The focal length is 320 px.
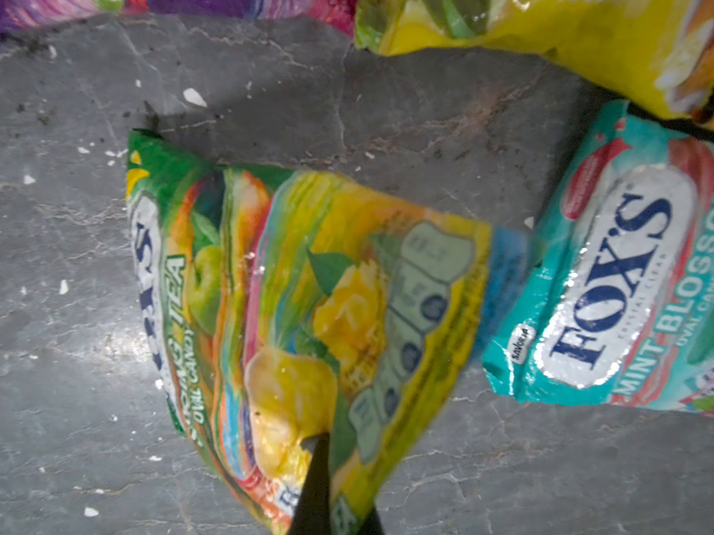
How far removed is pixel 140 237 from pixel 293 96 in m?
0.079

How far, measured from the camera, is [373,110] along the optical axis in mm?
137

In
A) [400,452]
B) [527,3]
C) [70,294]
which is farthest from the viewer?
[70,294]

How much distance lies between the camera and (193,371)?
99 millimetres

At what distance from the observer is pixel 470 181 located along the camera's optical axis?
152mm

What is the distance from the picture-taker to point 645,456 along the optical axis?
0.733ft

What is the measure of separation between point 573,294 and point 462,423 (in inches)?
3.77

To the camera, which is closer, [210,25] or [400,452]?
[400,452]

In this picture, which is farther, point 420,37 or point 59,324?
point 59,324

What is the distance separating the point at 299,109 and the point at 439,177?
0.223ft

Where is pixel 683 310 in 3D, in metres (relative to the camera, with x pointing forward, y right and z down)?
(0.145, 0.137, 0.017)

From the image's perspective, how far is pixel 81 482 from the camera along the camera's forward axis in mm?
174

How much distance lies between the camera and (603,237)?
139 millimetres

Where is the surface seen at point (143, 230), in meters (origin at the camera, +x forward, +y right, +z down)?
(0.109, -0.075, -0.012)

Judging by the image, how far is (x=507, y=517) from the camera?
8.90 inches

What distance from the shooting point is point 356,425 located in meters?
0.063

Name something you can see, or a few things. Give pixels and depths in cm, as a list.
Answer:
- teal Mint Blossom packet (645, 280): 14.0 cm

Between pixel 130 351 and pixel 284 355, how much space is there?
12.1cm
